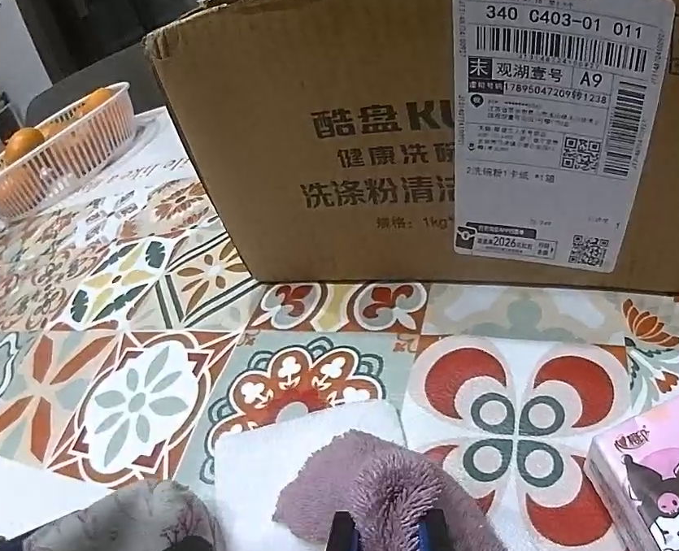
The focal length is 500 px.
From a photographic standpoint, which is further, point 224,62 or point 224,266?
point 224,266

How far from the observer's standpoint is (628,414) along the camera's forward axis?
16.0 cm

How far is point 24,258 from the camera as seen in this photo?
444 mm

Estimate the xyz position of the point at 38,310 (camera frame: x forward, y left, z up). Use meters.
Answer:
(0.347, 0.238, -0.014)

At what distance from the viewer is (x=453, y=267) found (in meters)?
0.229

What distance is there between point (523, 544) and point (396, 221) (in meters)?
0.141

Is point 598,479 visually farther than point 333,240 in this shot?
No

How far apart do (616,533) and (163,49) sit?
0.807 feet

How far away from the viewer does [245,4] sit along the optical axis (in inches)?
6.50

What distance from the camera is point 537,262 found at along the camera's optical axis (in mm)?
212

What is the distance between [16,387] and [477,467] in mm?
289

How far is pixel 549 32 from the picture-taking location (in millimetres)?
144

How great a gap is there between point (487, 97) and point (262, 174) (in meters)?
0.102

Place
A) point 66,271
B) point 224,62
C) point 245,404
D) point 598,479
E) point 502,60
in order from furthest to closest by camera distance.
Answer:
point 66,271 > point 245,404 > point 224,62 > point 502,60 > point 598,479

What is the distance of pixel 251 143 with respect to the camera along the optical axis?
0.688 ft

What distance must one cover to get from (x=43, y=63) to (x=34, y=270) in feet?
5.827

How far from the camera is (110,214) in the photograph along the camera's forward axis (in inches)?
17.29

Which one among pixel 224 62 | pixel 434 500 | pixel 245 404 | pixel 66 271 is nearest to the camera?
pixel 434 500

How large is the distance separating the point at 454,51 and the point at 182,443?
19.1 cm

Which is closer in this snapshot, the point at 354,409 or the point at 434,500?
the point at 434,500

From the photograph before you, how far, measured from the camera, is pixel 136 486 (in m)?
0.159

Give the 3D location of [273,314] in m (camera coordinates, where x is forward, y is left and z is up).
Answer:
(0.253, 0.033, -0.019)

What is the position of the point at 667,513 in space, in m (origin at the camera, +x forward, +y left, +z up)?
(0.105, -0.091, -0.061)
